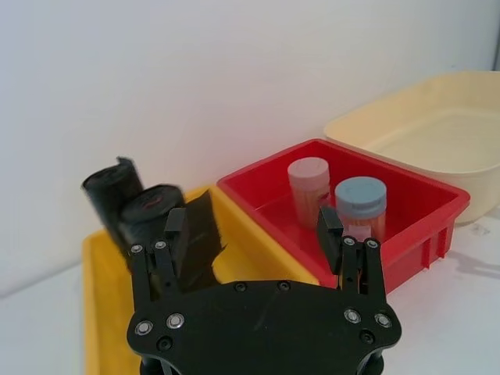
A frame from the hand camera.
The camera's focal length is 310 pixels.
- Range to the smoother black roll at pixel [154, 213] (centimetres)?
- The smoother black roll at pixel [154, 213] sits about 20.6 centimetres away.
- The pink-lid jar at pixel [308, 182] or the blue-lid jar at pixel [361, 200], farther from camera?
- The pink-lid jar is the more distant one.
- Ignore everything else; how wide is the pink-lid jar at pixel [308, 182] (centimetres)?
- Looks like 4.5 centimetres.
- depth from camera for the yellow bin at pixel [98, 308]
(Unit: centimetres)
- That's 27.9 centimetres.
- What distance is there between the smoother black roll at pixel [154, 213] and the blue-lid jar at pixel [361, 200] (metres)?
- I get 0.195 metres.
